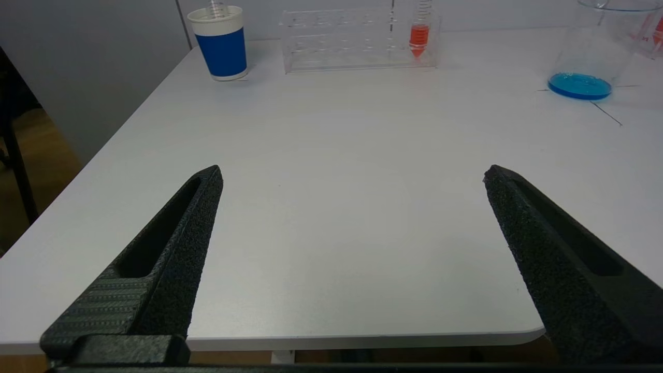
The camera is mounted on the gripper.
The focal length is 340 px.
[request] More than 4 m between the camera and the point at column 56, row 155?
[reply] no
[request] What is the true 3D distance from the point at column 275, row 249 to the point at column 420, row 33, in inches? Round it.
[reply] approximately 16 in
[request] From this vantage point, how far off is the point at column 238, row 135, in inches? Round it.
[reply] approximately 16 in
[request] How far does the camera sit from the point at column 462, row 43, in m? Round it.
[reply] approximately 0.60 m
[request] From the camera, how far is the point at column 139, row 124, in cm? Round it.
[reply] approximately 44 cm
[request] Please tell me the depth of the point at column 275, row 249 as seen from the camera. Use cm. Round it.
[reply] approximately 27 cm
